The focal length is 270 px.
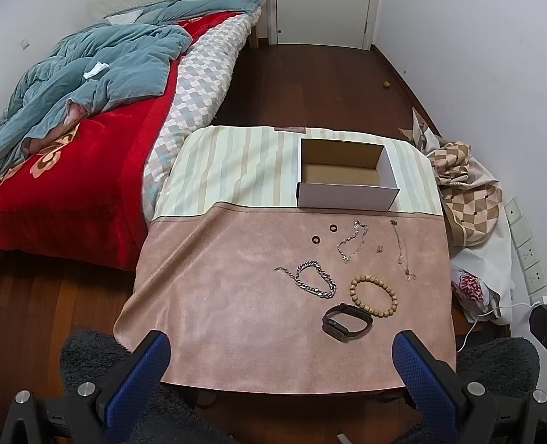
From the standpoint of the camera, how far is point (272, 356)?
356 millimetres

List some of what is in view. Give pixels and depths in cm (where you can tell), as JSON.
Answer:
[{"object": "wooden bead bracelet", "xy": [373, 291]}, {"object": "silver chain bracelet", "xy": [314, 283]}, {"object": "empty white cardboard box", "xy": [347, 197], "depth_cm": 46.5}, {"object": "black band", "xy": [347, 327]}]

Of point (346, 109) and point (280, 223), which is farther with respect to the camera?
point (346, 109)

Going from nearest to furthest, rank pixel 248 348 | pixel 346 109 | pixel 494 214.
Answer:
pixel 248 348
pixel 494 214
pixel 346 109

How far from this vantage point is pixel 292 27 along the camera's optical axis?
6.311 feet

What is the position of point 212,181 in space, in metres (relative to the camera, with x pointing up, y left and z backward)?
(0.084, 0.123, -0.533)

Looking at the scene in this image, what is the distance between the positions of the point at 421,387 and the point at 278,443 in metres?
0.79

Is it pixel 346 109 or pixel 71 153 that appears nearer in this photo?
pixel 71 153

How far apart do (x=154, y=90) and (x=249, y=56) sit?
159.7 cm

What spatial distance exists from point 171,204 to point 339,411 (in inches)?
29.03

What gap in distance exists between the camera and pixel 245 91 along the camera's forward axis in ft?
5.14

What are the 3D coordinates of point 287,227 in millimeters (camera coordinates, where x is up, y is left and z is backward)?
(-10, -24, -476)

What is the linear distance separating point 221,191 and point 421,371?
483 millimetres

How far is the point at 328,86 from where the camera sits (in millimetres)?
1591

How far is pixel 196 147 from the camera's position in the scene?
0.59 m

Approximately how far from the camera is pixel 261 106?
1.46m

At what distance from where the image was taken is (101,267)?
914 mm

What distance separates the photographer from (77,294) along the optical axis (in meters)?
0.85
